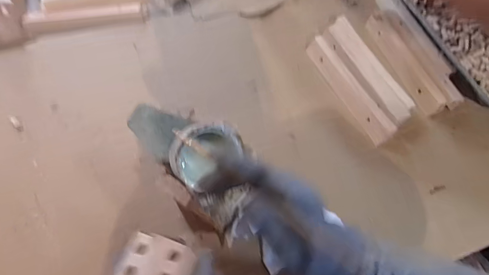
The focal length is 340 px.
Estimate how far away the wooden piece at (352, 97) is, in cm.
68.4
